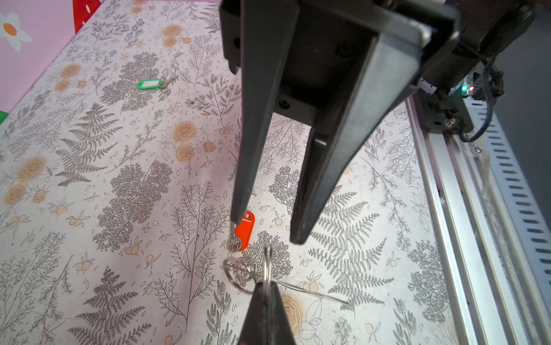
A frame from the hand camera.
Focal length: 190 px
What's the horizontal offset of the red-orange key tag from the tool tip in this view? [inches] Left 0.9 inches
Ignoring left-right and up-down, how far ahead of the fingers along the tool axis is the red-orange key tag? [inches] 5.7 inches
